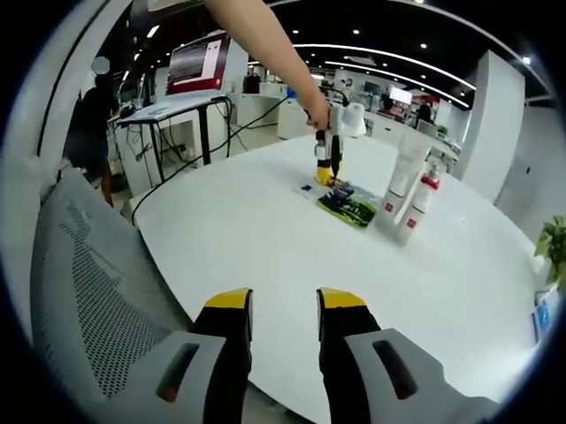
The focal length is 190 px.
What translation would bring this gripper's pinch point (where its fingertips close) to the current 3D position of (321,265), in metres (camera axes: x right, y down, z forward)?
(0.043, 0.028, 0.137)

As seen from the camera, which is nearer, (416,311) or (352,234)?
(416,311)

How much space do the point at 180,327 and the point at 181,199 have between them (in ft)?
0.886

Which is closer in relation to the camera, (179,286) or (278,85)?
(179,286)

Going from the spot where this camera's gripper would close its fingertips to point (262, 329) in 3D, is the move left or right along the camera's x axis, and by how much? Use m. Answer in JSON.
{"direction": "left", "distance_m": 0.037}

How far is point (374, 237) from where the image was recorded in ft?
1.052

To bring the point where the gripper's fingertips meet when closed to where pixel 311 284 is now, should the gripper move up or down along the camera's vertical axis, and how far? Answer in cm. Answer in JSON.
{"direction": "down", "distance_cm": 4.8}

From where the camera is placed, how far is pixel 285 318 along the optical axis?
7.75 inches

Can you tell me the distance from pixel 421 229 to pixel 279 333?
378 mm

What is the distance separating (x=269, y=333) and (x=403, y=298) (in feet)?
0.660

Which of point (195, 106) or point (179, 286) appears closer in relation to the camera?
point (179, 286)

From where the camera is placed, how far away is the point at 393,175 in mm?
302

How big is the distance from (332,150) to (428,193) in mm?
225

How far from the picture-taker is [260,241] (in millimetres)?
293

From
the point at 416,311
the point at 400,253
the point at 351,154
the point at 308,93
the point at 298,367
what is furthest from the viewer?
the point at 351,154

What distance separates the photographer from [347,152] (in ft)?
2.261

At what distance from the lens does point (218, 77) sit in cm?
44.4

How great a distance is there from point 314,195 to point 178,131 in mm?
2120

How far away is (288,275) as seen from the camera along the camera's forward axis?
24.8 centimetres

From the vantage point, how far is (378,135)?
6.543ft

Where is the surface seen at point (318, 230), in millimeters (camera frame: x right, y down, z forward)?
(59, 38, 323)

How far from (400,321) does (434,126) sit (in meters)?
4.144

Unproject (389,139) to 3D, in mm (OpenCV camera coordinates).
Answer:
(1285, -858, 1924)

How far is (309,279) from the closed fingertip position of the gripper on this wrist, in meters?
0.126

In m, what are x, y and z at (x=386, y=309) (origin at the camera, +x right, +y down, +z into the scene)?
(0.141, 0.140, 0.205)

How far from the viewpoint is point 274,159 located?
0.547 meters

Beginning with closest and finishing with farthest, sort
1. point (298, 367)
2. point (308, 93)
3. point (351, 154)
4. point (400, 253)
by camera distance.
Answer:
1. point (298, 367)
2. point (400, 253)
3. point (308, 93)
4. point (351, 154)
